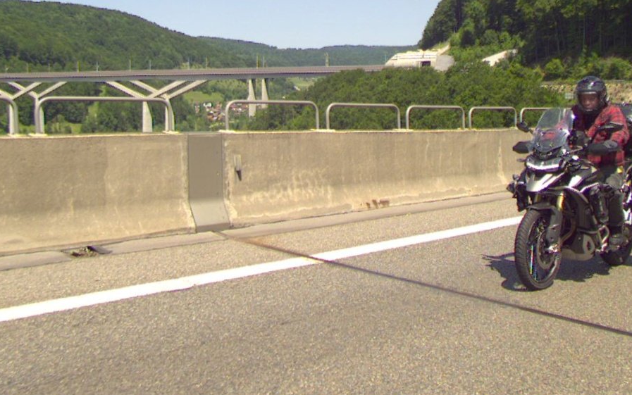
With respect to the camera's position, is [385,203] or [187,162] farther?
[385,203]

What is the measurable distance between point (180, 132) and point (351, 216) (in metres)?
2.69

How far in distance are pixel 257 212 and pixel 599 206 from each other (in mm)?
4336

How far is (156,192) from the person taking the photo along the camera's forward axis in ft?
27.1

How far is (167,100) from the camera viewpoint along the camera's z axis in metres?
8.38

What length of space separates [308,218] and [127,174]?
251cm

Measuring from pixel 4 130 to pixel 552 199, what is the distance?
214 inches

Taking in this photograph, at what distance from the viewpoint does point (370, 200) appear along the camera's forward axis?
34.8 ft

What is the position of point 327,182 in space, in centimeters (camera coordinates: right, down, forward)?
(17, -23, 1017)

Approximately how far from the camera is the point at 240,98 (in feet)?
30.0

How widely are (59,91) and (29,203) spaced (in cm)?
120

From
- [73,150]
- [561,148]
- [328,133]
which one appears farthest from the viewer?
[328,133]

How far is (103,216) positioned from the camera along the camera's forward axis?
7.75 m

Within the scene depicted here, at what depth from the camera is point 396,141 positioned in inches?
442

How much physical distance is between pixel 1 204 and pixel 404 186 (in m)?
6.27

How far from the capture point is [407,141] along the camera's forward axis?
11.4m

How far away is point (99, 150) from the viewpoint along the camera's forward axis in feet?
25.3

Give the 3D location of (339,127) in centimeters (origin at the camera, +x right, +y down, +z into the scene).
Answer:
(33, -100, 1033)

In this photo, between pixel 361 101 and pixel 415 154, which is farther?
pixel 415 154

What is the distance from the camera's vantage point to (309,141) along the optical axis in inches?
390

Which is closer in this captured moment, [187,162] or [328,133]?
[187,162]

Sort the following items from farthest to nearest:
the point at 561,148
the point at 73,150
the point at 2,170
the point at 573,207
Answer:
the point at 73,150
the point at 2,170
the point at 573,207
the point at 561,148

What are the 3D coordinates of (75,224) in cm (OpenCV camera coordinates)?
(-259, 28, 749)
